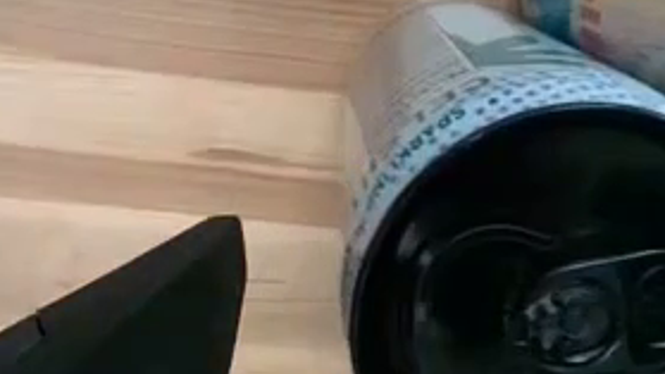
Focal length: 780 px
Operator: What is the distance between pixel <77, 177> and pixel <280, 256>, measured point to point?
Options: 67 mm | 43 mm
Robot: 67 mm
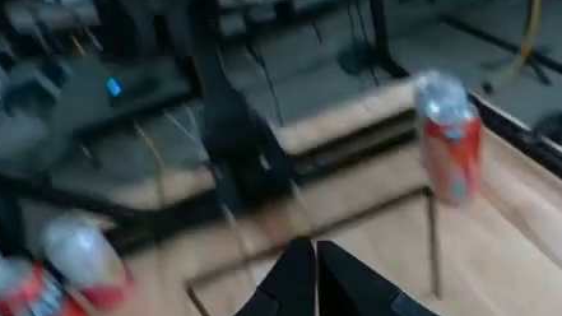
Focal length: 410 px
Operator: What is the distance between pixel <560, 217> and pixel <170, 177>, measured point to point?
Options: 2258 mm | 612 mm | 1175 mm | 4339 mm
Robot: 612 mm
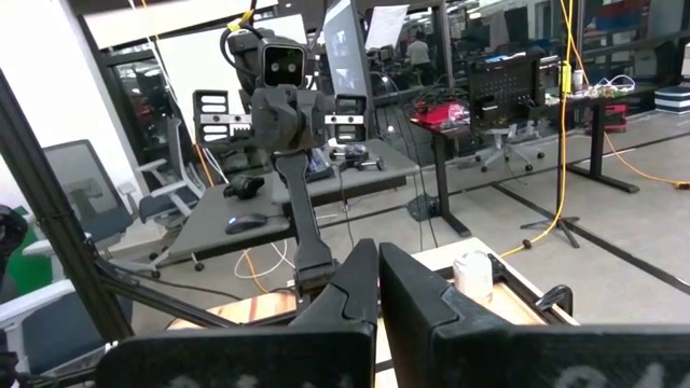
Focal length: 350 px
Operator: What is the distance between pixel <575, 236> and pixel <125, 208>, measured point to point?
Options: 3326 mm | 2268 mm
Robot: 3326 mm
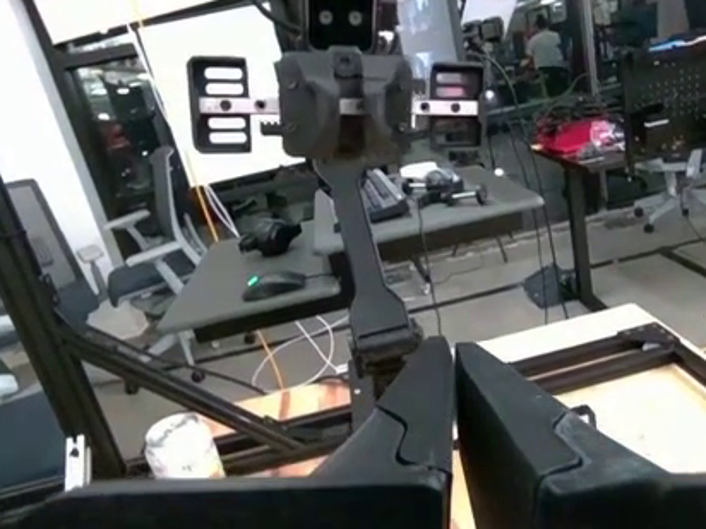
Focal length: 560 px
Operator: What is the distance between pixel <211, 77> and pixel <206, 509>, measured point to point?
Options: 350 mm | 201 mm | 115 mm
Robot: 350 mm
